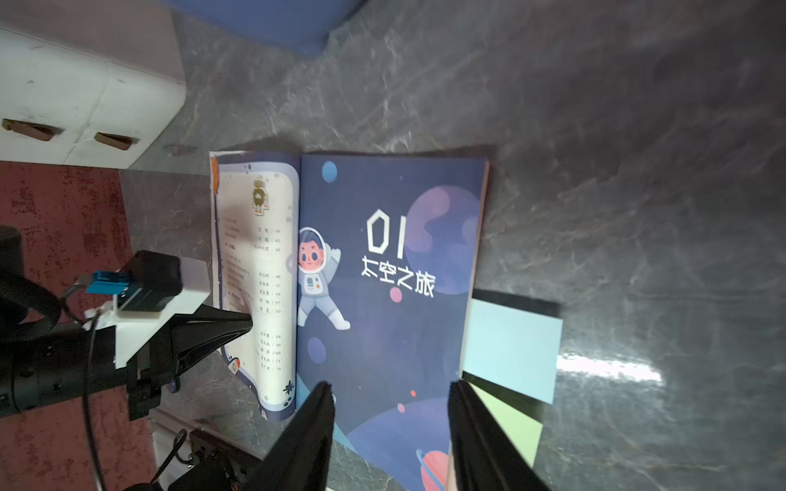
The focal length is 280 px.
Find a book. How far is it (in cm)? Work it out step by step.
Position in the image: (345, 237)
Endpoints: (341, 444), (349, 155)
Span in pixels = √((349 - 341)² + (444 - 155)²) = 289 px
Actual span ≈ 26.6 cm
Depth = focal length · actual span / span in pixels = 280 · 26.6 / 289 = 25.8 cm
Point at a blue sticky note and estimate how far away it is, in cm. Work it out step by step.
Position in the image: (511, 343)
Endpoints: (503, 386), (521, 310)
Span in pixels = √((521 - 503)² + (386 - 310)²) = 78 px
Actual span ≈ 5.3 cm
Depth = focal length · actual span / span in pixels = 280 · 5.3 / 78 = 19.0 cm
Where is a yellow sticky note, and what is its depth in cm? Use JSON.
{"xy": [522, 430], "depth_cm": 18.7}
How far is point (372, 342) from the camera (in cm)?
24.7
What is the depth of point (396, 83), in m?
0.217
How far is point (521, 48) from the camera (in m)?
0.171
